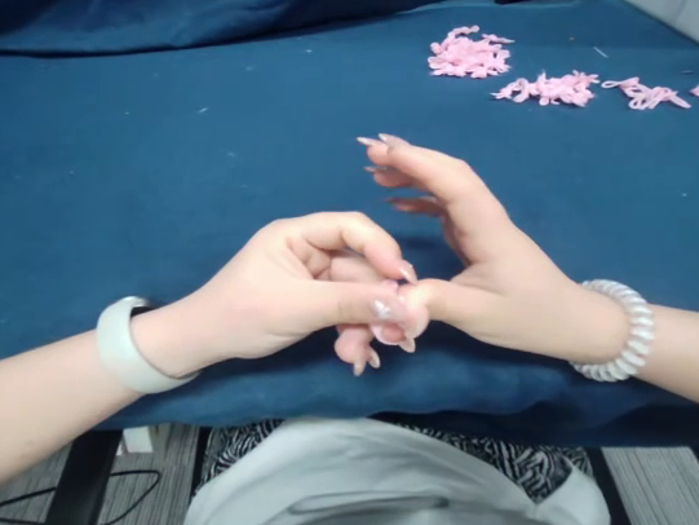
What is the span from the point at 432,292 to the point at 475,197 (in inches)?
1.99

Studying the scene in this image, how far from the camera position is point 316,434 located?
0.37 metres

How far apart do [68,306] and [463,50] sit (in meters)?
0.51

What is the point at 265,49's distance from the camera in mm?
519

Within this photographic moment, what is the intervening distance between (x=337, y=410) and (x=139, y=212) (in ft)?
0.80

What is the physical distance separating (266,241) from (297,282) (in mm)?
31

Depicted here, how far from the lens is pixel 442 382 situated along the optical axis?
232 millimetres

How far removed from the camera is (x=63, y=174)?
36.8cm

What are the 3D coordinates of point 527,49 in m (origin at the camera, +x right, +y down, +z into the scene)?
(0.218, -0.345, 0.448)

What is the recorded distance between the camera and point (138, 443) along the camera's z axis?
34.53 inches

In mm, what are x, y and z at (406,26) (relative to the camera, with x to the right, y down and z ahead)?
(86, -465, 539)

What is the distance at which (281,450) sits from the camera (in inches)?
14.76

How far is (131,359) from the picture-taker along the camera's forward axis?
188 mm

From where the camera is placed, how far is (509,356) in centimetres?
23.1

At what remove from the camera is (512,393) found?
0.751ft

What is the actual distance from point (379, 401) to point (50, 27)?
756mm

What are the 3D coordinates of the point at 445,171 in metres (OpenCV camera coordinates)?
(0.036, -0.046, 0.147)
